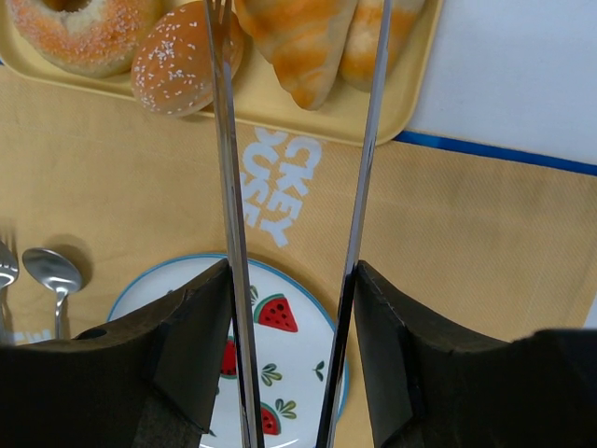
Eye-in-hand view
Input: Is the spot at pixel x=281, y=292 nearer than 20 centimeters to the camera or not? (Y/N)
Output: N
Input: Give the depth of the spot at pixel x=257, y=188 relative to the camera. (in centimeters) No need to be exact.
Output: about 28 centimeters
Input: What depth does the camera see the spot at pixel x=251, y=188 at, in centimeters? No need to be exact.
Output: about 28 centimeters
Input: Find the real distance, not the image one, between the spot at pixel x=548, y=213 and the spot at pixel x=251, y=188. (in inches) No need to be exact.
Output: about 9 inches
